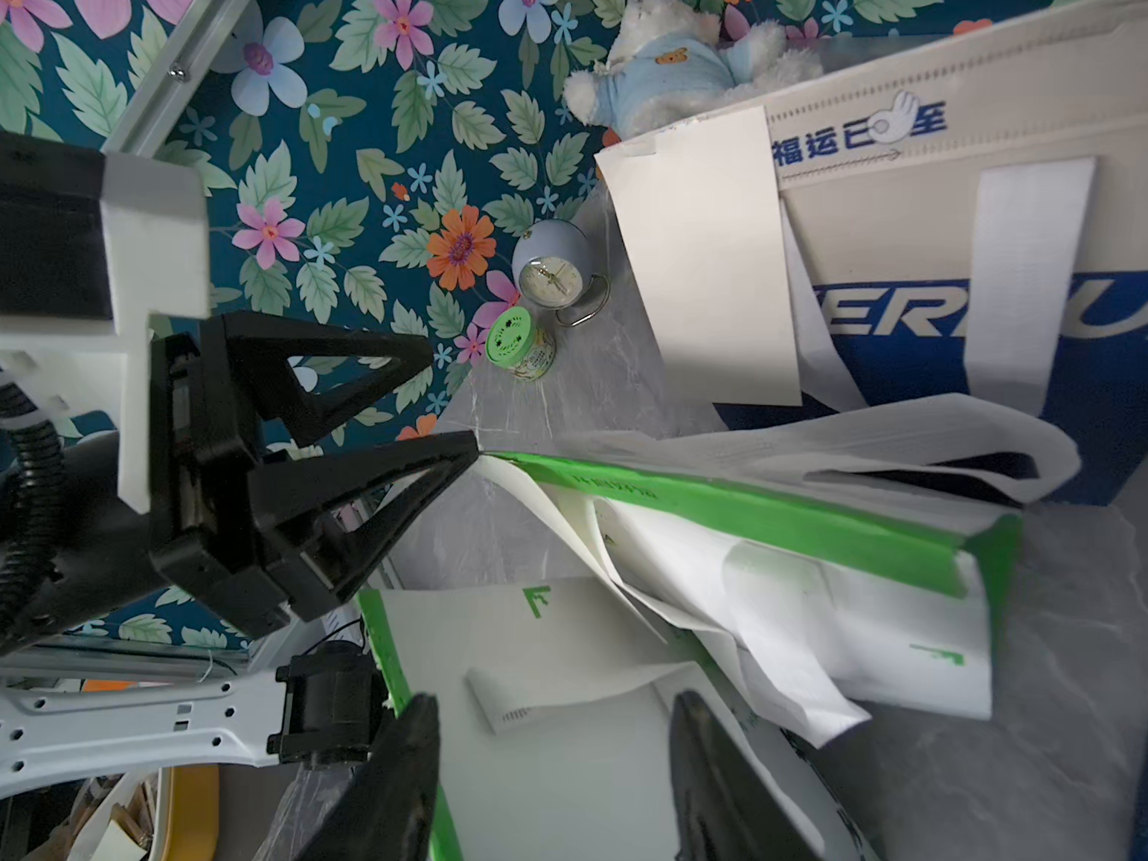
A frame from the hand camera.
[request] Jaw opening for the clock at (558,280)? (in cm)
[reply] About 11.3 cm across.
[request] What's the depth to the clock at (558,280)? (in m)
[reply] The clock at (558,280) sits about 0.530 m away.
